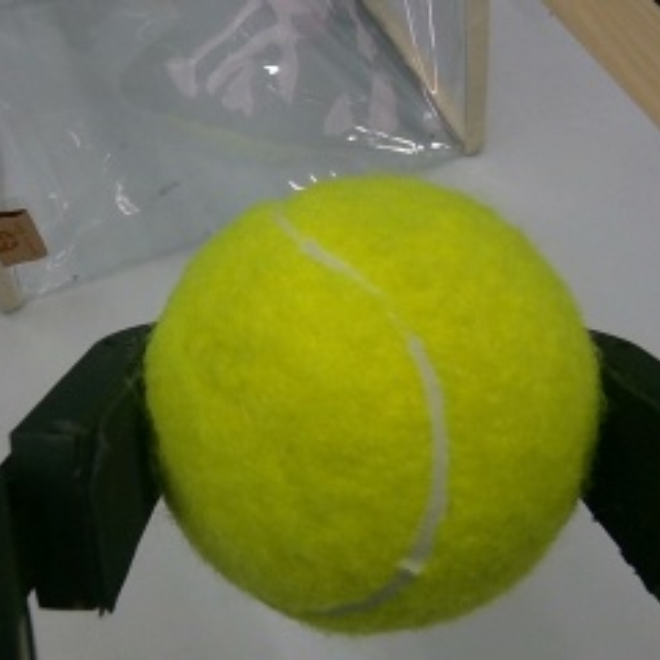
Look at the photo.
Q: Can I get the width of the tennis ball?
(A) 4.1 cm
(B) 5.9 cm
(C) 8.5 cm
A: (B)
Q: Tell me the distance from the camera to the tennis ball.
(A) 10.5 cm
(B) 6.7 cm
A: (B)
